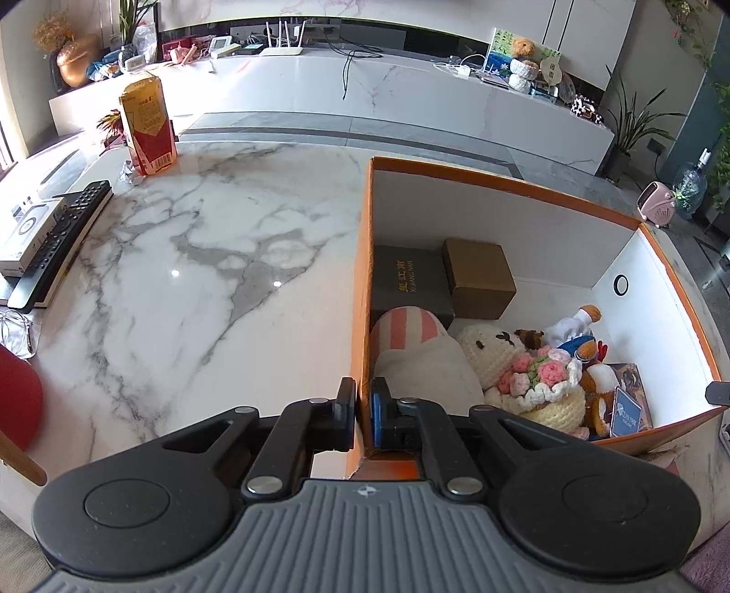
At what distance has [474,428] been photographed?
0.089m

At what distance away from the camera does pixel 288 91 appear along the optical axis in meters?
1.337

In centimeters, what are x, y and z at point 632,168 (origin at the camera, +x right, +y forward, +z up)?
(180.5, 165.5, 93.2)

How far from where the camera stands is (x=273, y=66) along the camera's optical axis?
1.228 meters

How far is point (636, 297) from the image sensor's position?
0.890ft

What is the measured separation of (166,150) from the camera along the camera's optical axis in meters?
0.386

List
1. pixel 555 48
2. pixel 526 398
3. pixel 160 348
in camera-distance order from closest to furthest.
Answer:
1. pixel 526 398
2. pixel 160 348
3. pixel 555 48

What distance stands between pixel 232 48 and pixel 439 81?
101.6 centimetres

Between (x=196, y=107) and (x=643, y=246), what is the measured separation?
1.848 meters

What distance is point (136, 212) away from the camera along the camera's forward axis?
0.346m

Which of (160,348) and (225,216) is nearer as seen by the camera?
(160,348)

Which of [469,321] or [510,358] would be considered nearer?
[510,358]

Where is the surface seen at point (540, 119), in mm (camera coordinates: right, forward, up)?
(859, 1351, 923)

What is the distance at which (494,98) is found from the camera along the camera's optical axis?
130.9 centimetres

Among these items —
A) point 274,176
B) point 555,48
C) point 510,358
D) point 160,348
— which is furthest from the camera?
point 555,48

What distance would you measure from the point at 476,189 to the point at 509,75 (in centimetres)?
166.9

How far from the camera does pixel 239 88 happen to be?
1307 mm

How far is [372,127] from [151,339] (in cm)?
141.7

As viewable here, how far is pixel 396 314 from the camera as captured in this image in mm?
220

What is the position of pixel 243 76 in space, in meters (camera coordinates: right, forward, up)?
(-0.574, 1.258, 1.070)

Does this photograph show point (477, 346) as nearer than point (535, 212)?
Yes

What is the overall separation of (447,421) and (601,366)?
0.201 meters

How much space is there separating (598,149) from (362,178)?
1749 mm
